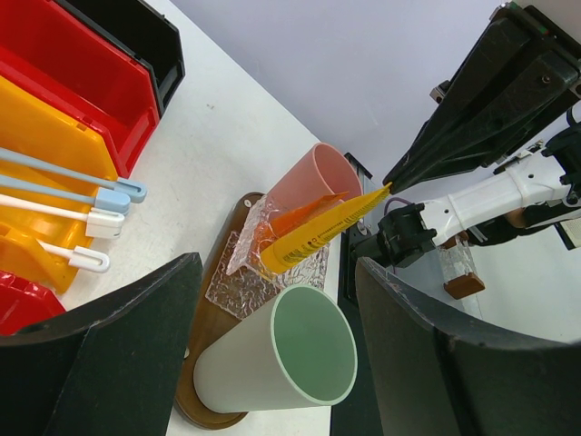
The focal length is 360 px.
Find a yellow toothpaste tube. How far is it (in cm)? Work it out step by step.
Pixel: (305, 240)
Opposite edges: (320, 214), (334, 235)
Size in pixels = sqrt((334 - 320)^2 + (235 - 214)^2) = 25 px
True size: about 2.1 cm
Distance from the camera = focal length * true size / size in pixels = 360 * 2.1 / 25 = 30.2 cm
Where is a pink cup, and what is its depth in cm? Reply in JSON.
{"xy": [318, 183], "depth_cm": 38.6}
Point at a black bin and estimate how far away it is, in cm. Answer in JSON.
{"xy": [128, 23], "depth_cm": 45.0}
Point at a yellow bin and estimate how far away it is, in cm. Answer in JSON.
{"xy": [37, 131], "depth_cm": 29.3}
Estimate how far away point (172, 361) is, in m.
0.116
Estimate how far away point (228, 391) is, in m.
0.276
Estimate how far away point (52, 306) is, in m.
0.228
